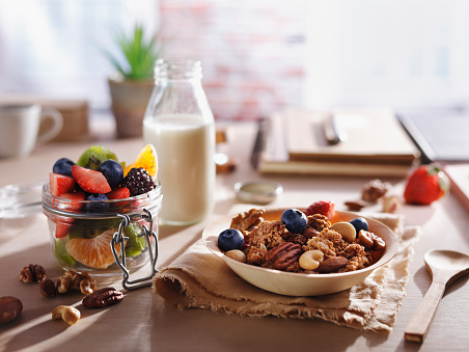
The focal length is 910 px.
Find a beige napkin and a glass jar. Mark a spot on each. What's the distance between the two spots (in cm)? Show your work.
Beige napkin: at (252, 300), depth ~ 62.0 cm
Glass jar: at (183, 140), depth ~ 76.1 cm
Offset in the image plane ~ 12.9 cm
Depth offset = 76.1 - 62.0 = 14.1 cm
Distance = sqrt(offset in the image plane**2 + depth offset**2) = sqrt(12.9**2 + 14.1**2) = 19.1 cm
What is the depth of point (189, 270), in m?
0.64
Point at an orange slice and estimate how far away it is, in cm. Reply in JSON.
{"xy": [93, 250], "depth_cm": 65.2}
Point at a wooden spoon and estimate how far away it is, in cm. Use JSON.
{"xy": [441, 280], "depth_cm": 65.4}
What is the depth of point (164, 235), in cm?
75.5
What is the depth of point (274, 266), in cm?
61.6
